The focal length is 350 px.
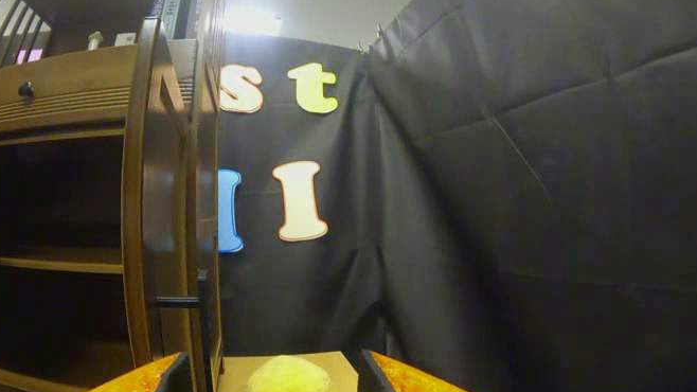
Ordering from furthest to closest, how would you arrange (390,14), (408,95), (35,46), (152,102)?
(390,14) > (408,95) > (35,46) > (152,102)

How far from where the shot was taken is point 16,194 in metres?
0.548

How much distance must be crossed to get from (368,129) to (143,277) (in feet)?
4.104

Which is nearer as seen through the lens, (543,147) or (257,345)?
(543,147)

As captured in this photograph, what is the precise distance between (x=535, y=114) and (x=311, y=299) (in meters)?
1.002

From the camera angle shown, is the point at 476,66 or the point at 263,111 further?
the point at 263,111

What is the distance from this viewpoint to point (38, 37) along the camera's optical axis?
586 mm

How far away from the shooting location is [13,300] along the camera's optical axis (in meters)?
0.500

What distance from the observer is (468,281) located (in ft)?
2.746

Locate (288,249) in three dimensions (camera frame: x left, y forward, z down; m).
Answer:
(0.212, 1.197, 0.219)

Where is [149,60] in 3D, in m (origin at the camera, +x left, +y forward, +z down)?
(0.115, 0.167, -0.097)

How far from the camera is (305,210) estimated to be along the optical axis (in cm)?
123.5

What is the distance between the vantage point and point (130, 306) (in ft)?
0.496

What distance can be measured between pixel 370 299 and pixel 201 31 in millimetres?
1065

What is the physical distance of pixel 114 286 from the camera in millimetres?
679

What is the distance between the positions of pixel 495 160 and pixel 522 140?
0.325ft

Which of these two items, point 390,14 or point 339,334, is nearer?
point 339,334

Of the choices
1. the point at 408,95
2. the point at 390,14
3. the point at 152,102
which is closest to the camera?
the point at 152,102

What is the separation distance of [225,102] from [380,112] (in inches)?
23.47

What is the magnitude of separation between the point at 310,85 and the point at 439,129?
664mm

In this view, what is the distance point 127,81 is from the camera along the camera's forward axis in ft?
1.302

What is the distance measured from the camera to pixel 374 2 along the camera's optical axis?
154.5 cm

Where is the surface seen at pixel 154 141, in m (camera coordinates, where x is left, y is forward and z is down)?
(0.126, 0.196, -0.043)
